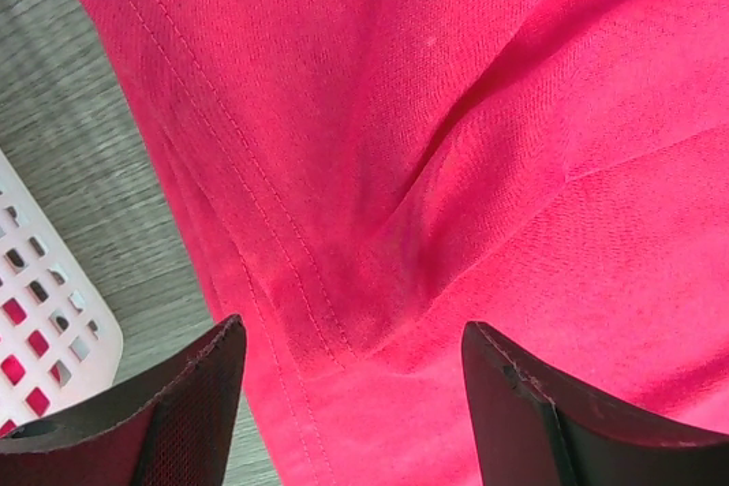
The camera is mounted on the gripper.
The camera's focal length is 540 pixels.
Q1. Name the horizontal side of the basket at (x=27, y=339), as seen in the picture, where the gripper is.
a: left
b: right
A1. b

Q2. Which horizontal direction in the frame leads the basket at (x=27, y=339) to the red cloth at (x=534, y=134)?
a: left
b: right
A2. b

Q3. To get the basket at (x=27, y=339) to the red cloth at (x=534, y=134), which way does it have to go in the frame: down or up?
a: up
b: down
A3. a

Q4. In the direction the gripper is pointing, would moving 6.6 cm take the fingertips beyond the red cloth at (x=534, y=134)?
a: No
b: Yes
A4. b

